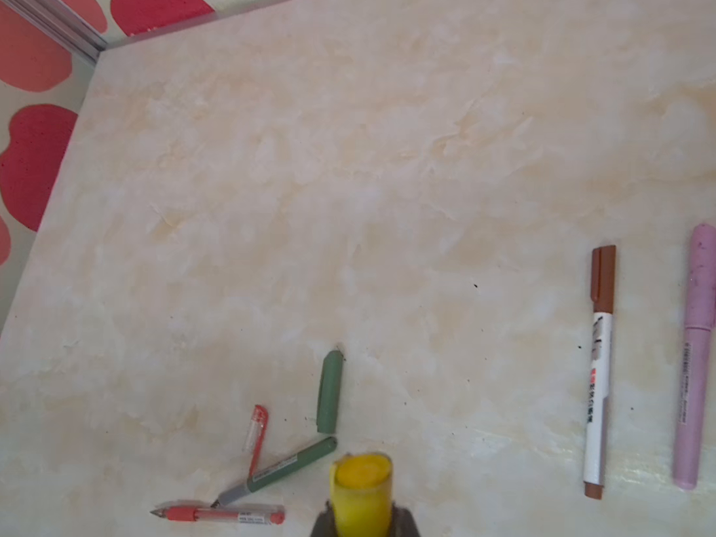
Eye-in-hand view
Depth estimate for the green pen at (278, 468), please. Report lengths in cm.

The depth is 33.3 centimetres.

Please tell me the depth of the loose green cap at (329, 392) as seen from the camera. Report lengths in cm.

Close to 33.2 centimetres.

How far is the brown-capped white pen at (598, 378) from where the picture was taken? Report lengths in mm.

It's about 258 millimetres away.

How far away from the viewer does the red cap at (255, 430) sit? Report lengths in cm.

I'd say 35.7 centimetres.

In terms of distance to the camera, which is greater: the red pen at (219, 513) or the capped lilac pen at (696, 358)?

The farther one is the red pen.

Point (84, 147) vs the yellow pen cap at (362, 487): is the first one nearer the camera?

no

